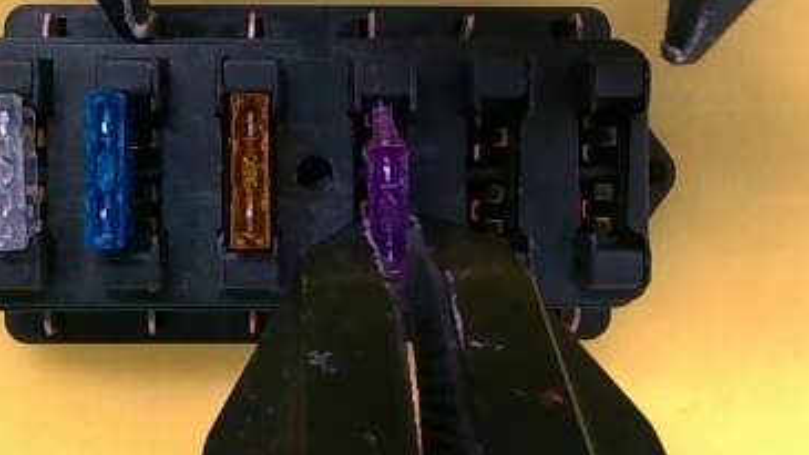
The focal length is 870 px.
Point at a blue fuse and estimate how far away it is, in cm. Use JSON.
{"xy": [109, 112], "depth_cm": 11.4}
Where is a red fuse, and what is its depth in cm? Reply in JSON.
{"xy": [249, 234], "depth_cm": 11.5}
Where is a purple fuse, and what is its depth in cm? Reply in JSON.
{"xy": [386, 152], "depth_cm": 10.8}
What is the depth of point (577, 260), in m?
0.118
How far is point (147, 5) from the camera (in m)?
0.108
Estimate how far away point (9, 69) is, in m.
0.115
